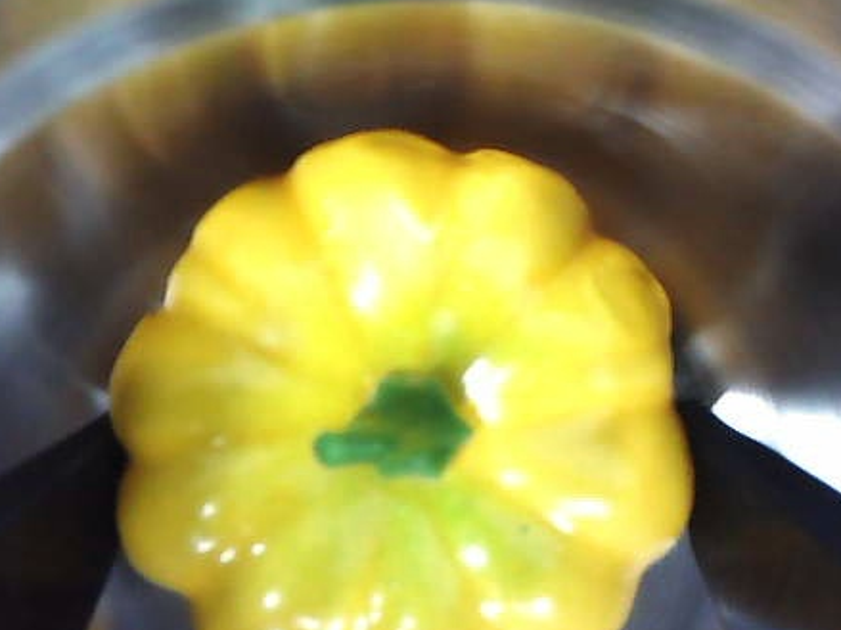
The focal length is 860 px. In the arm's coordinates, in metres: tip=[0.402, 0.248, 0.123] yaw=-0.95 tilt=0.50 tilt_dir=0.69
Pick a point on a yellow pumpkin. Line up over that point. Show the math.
Yellow pumpkin: pixel (401, 403)
Where the gripper would land: (411, 434)
Error right in the image ≈ 0.000 m
Error up in the image ≈ 0.006 m
Image right, in the arm's axes = (cos(yaw), sin(yaw)) = (cos(-0.95), sin(-0.95)) = (0.582, -0.813)
Image up, in the arm's axes = (-sin(yaw), cos(yaw)) = (0.813, 0.582)
Move = error right × image right + error up × image up = 0.000 × (0.582, -0.813) + 0.006 × (0.813, 0.582) = (0.005, 0.003) m
Goal = tip + move = (0.402, 0.248) + (0.005, 0.003) = (0.407, 0.251) m
Length of the move = √(0.005² + 0.003²) = 0.006 m
Already lined up (within 0.02 m)? 0.006 < 0.02, so yes
